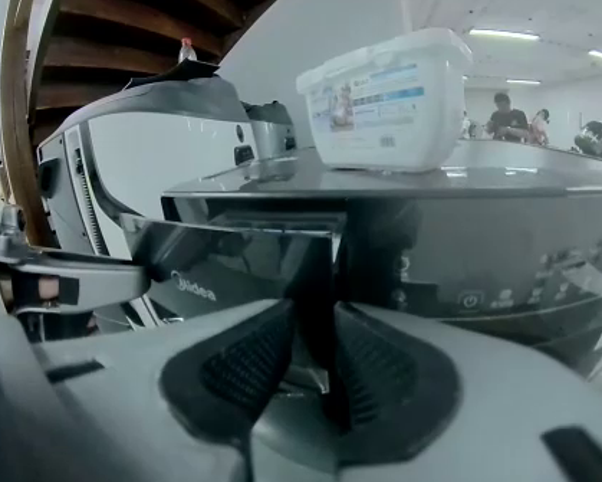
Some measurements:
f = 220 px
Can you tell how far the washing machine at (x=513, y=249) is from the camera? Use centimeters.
Maybe 10.1 centimeters.
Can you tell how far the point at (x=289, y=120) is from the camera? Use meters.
The camera is 1.113 meters from the point at (x=289, y=120).
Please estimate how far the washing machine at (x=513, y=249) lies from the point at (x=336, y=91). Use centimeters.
Straight line: 18.3 centimeters.
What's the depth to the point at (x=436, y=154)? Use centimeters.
Depth: 13.3 centimeters.
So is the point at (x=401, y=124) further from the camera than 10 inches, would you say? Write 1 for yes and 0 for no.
0
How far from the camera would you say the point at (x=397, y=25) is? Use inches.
I'd say 35.9 inches.
